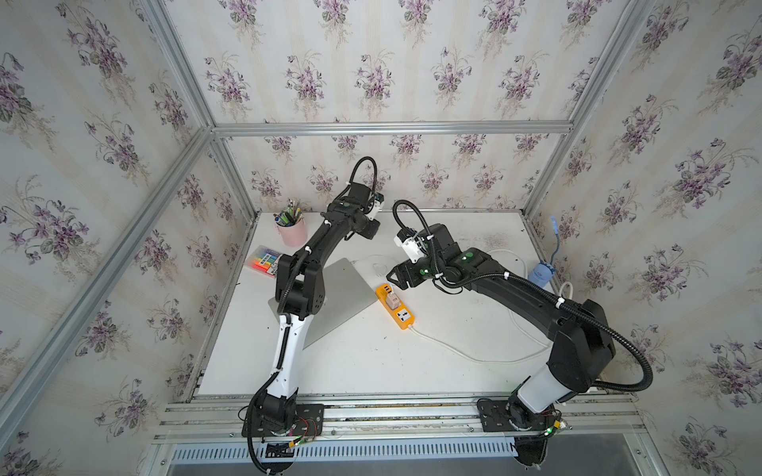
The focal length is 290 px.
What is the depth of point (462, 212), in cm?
124.7
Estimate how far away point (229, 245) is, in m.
1.10
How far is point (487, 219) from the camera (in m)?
1.21
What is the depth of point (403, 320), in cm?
88.5
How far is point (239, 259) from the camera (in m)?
1.12
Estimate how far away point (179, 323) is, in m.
0.82
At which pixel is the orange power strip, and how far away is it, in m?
(402, 316), 0.893 m
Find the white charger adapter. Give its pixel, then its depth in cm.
(393, 300), 87.6 cm
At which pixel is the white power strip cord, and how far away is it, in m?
(420, 333), 0.888 m
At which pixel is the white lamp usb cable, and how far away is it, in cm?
(491, 250), 109.7 cm
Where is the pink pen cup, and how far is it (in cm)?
(290, 235), 106.6 cm
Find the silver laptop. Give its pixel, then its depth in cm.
(343, 282), 100.8 cm
